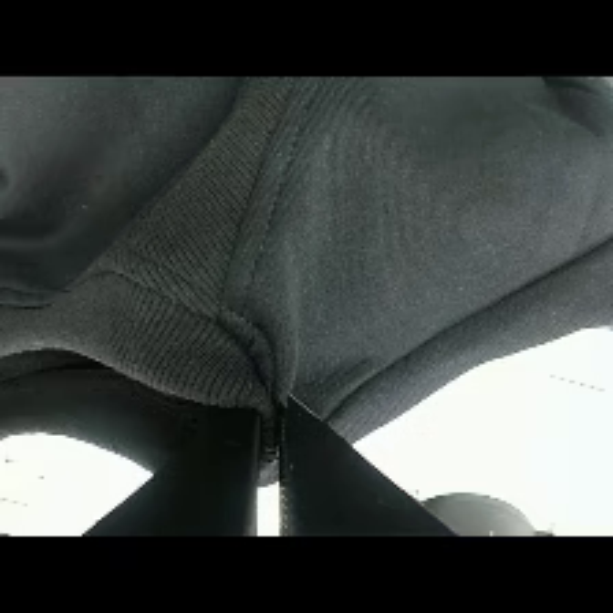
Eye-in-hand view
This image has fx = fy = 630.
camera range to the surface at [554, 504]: 43 cm
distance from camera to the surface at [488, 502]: 42 cm
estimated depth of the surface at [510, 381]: 38 cm
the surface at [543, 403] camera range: 39 cm
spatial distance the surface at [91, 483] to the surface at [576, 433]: 32 cm
